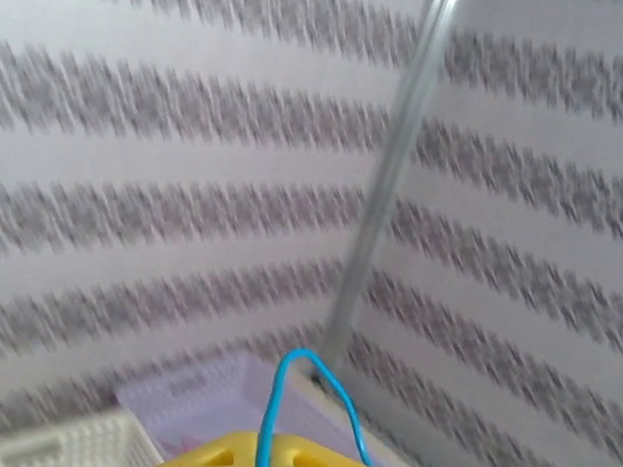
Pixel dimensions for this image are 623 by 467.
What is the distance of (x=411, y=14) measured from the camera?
836 mm

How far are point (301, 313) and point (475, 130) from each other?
0.417m

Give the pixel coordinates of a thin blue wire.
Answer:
(269, 432)

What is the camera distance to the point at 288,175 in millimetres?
787

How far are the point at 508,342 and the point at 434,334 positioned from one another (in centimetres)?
12.3

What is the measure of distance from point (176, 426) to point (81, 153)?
44.0cm

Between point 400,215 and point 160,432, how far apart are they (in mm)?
526

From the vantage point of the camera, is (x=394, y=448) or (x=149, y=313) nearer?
(x=149, y=313)

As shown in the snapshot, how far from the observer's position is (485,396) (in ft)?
2.745

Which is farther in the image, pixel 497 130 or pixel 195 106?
pixel 497 130

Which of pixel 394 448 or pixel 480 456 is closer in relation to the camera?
pixel 480 456

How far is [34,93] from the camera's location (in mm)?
496

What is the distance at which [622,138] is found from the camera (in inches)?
27.62

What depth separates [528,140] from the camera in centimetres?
77.7

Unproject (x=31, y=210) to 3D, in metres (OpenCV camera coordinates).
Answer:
(-0.297, -0.026, 0.536)

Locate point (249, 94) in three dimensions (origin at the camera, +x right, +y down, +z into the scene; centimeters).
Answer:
(-8.1, -17.6, 68.1)

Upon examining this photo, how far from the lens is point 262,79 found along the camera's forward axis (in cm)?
68.7

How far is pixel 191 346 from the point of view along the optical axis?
78.7 centimetres
